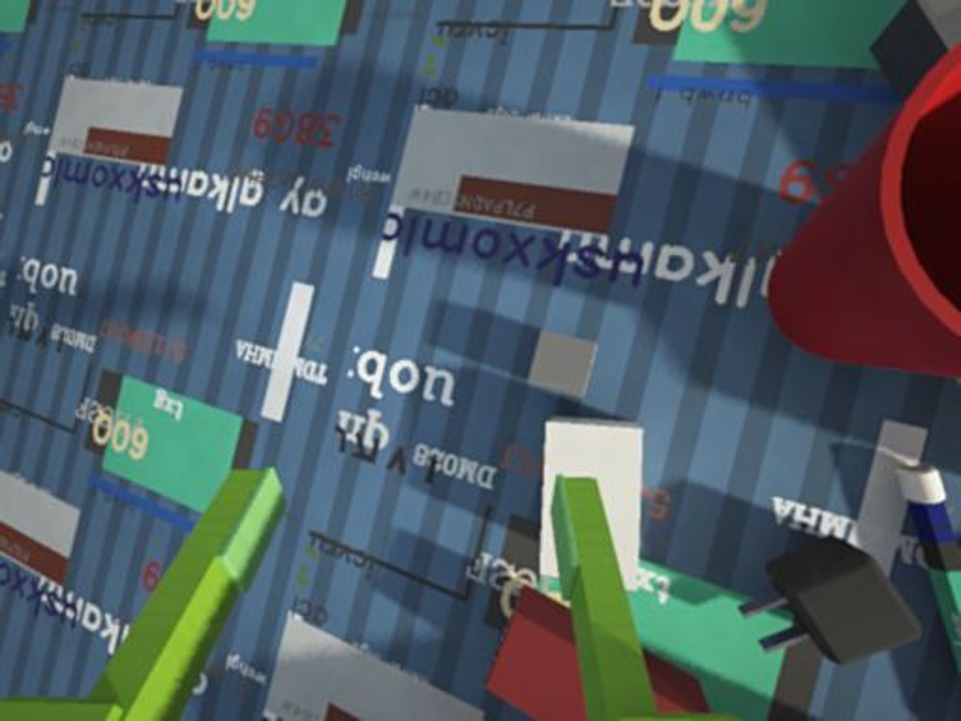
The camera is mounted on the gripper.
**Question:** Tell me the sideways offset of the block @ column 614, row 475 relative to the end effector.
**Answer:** right 6.3 cm

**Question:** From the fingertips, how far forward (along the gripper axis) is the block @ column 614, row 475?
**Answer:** 3.5 cm

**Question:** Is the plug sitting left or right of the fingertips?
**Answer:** right

